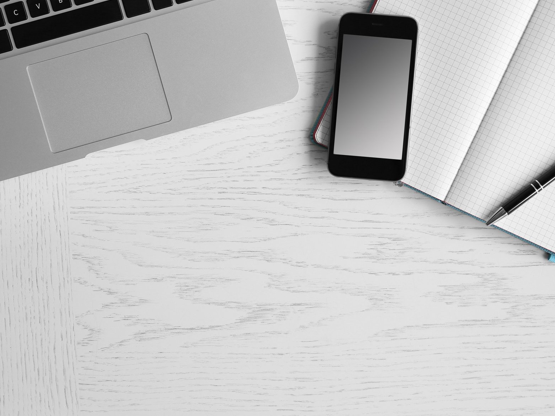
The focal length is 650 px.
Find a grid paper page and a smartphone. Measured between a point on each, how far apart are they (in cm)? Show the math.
Grid paper page: pixel (451, 50), depth ≈ 50.5 cm
Smartphone: pixel (372, 97), depth ≈ 49.9 cm
Gap across the image ≈ 7.3 cm
Depth gap = 50.5 - 49.9 = 0.6 cm
Distance = √(gap across the image² + depth gap²) = √(7.3² + 0.6²) = 7.3 cm
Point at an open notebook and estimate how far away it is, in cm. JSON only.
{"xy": [513, 92], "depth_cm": 50.4}
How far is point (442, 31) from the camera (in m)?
0.51
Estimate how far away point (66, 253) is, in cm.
51.7
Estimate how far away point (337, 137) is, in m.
0.50
